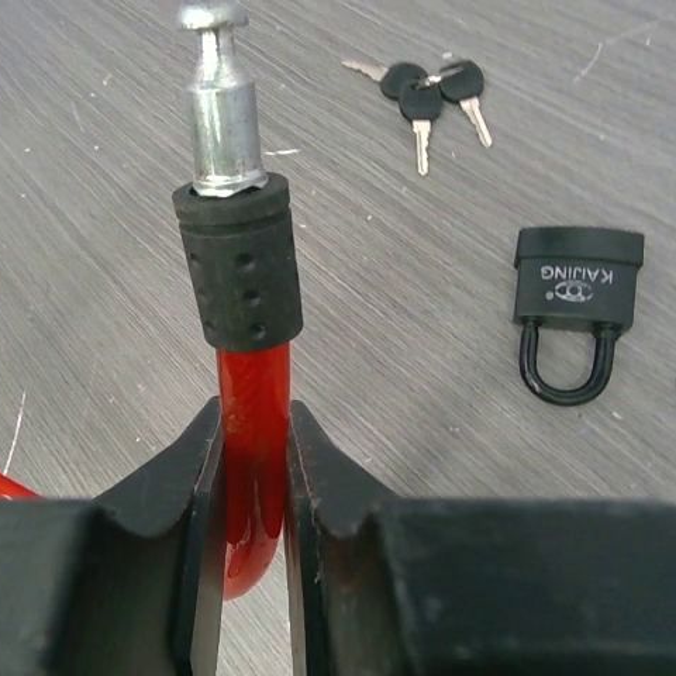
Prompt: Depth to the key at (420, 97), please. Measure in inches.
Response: approx. 13.6 inches

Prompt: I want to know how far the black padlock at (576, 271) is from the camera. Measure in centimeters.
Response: approx. 26.9 centimeters

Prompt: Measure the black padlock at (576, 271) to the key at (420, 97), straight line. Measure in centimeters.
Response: approx. 15.2 centimeters

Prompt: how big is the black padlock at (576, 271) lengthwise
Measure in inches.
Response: approx. 3.4 inches

